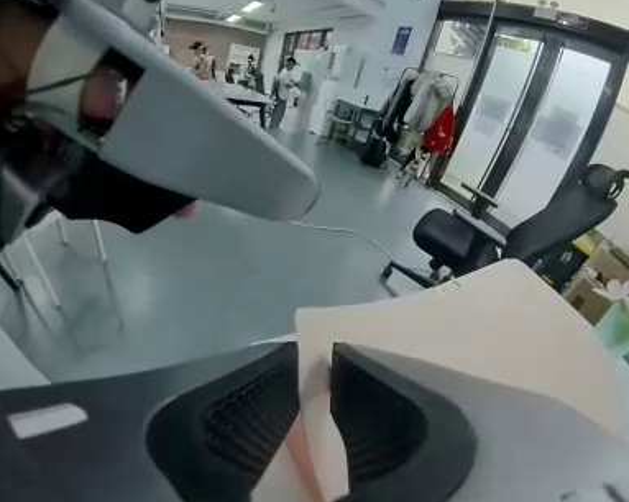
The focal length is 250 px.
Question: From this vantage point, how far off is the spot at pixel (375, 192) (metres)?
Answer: Around 2.535 metres

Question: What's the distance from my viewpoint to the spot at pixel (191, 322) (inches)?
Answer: Around 39.5 inches

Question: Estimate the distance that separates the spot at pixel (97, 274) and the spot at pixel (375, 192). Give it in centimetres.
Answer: Around 242.4 centimetres

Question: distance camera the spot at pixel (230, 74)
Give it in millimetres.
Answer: Around 4961 millimetres

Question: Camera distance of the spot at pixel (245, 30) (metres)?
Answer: Around 4.448 metres

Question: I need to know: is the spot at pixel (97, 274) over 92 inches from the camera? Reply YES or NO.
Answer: NO

